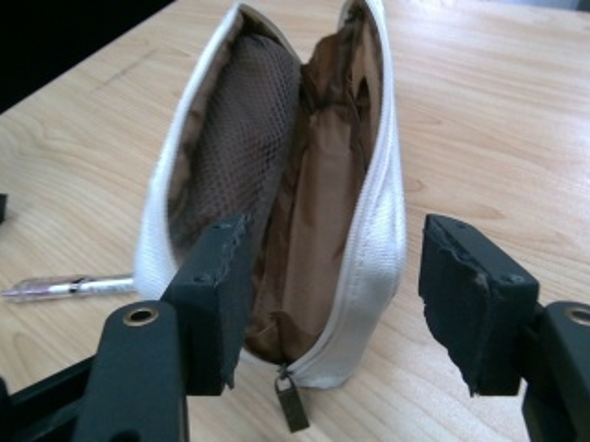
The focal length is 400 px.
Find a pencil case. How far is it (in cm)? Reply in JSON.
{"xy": [246, 157], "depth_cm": 20.4}
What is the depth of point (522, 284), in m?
0.069
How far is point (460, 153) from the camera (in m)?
0.273
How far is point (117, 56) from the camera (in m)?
0.453
